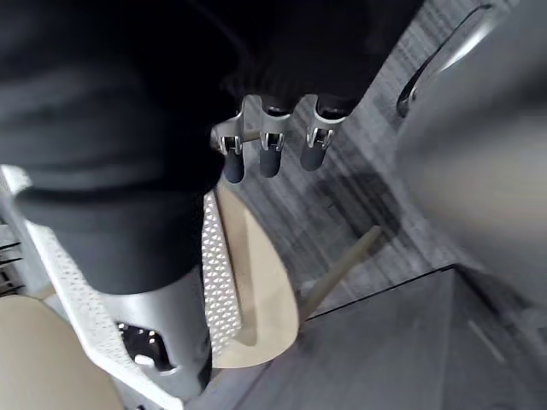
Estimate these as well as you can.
The surface at column 173, row 271 and the surface at column 343, row 43 are 7 centimeters apart.
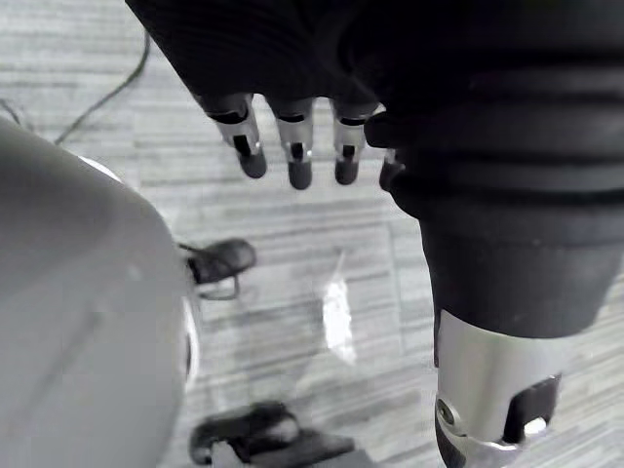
The surface at column 286, row 214 and the surface at column 242, row 380 are 33 centimeters apart.
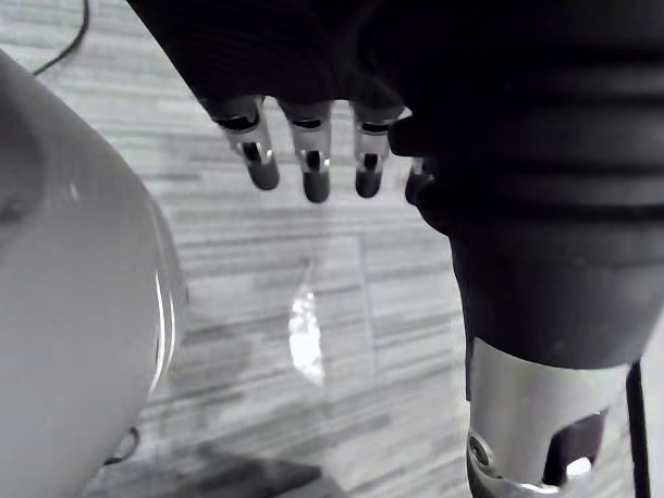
The surface at column 354, row 208 and the surface at column 214, row 265 are 33 centimeters apart.
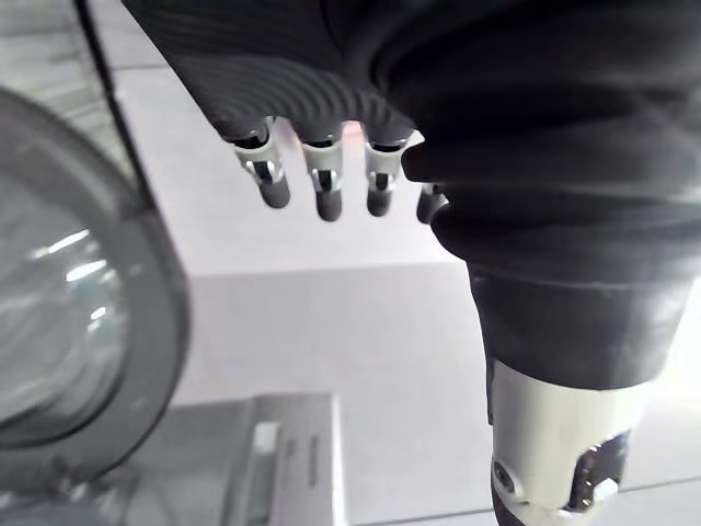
The surface at column 575, row 431 and the surface at column 108, row 266 are 39 centimeters apart.
